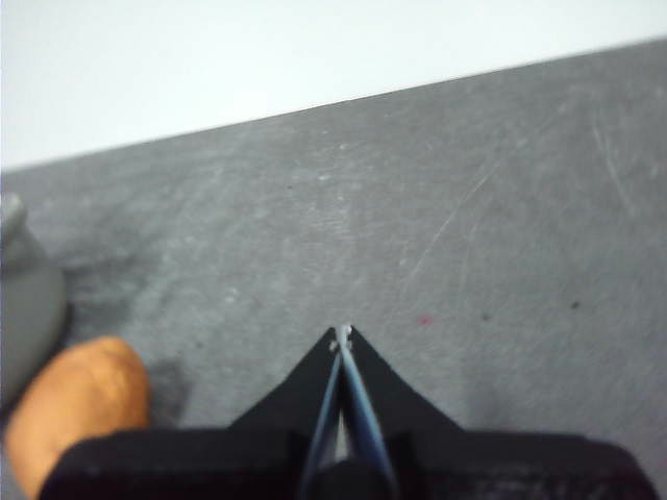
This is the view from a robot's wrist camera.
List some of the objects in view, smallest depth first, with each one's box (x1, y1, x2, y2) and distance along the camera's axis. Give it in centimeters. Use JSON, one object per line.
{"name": "orange sweet potato", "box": [5, 336, 149, 499], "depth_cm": 24.9}
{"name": "gray pot", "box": [0, 194, 66, 413], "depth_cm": 33.4}

